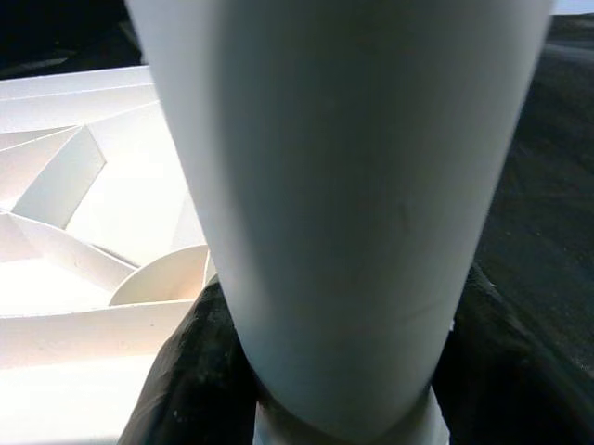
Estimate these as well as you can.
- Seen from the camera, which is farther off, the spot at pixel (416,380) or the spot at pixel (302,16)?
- The spot at pixel (416,380)
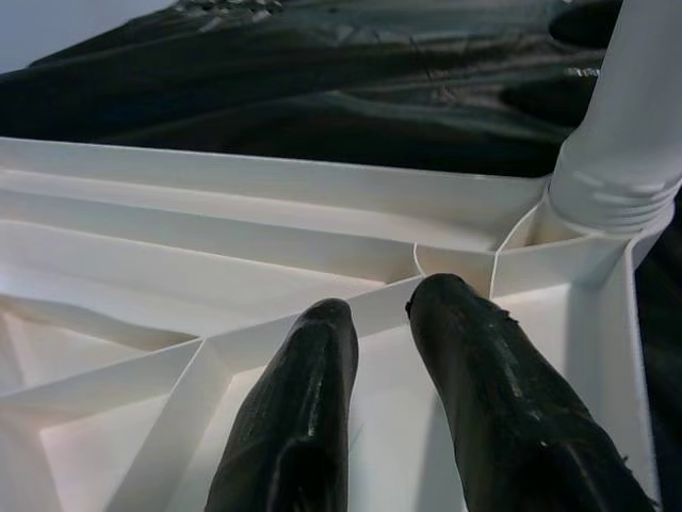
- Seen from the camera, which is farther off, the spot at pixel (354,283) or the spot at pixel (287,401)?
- The spot at pixel (354,283)
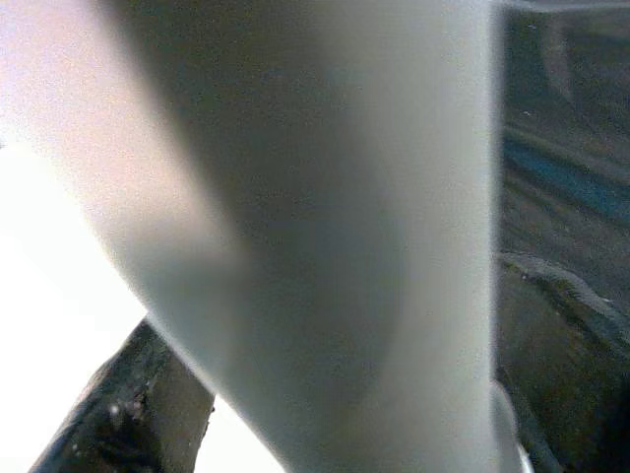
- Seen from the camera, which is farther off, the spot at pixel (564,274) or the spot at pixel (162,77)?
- The spot at pixel (162,77)
